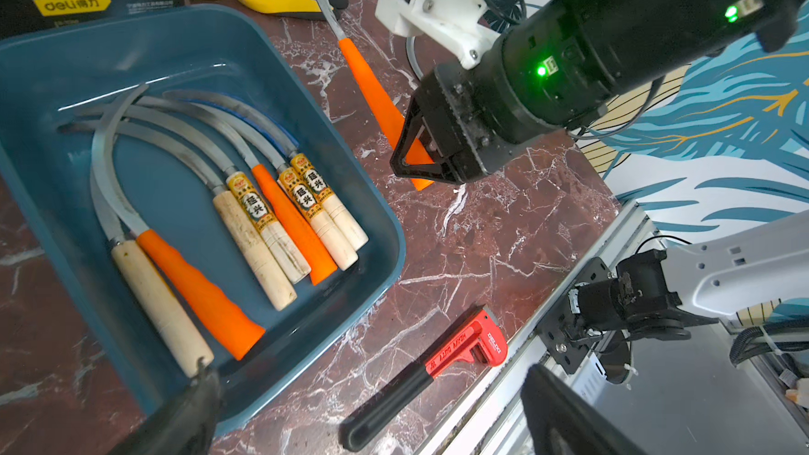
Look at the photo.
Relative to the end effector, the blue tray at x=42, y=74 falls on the left.
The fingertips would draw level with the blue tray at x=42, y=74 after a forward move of 9.3 inches.
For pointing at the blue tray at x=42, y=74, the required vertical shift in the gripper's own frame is up.
